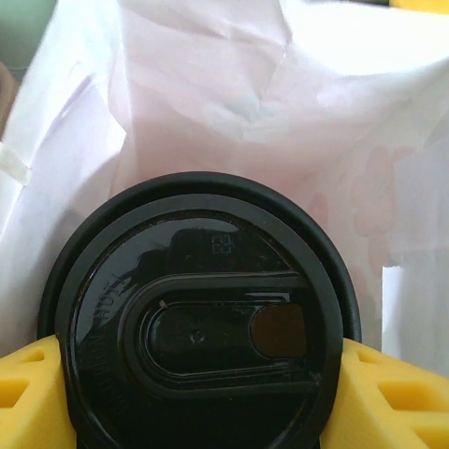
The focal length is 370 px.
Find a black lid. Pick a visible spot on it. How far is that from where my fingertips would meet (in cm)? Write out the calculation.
Where the fingertips would meet: at (198, 361), depth ≈ 9.4 cm
Black lid: at (196, 296), depth ≈ 8.8 cm
Ahead = object depth − fingertip depth = 8.8 − 9.4 = -0.6 cm
Right of the fingertips ≈ 0.0 cm
Down from the fingertips ≈ -1.8 cm
Distance = √(ahead² + right² + down²) = √((-0.6)² + 0.0² + (-1.8)²) = 1.9 cm
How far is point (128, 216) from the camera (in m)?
0.090
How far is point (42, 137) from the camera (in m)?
0.093
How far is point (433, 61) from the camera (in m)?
0.130
